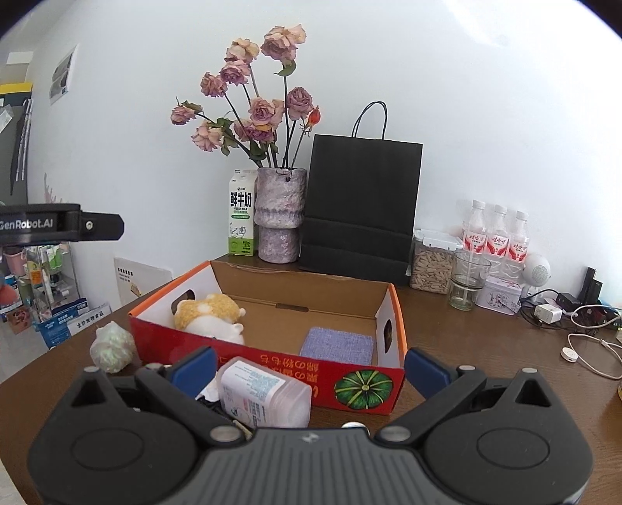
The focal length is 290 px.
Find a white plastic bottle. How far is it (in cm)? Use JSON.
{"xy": [264, 392], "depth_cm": 23.6}
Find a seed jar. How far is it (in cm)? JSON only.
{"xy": [431, 266], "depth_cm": 61.9}
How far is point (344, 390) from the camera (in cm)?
28.7
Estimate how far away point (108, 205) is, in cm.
107.8
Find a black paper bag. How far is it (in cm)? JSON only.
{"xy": [359, 209], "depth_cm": 63.5}
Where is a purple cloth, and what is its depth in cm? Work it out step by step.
Pixel: (338, 346)
Edge pixels: (304, 341), (373, 352)
Apparent span = √((373 − 304)² + (352 − 341)²) = 70 px
Physical span ≈ 10.1 cm
Depth = focal length × physical span ÷ apparent span = 290 × 10.1 ÷ 70 = 41.8 cm
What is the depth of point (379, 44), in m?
0.559
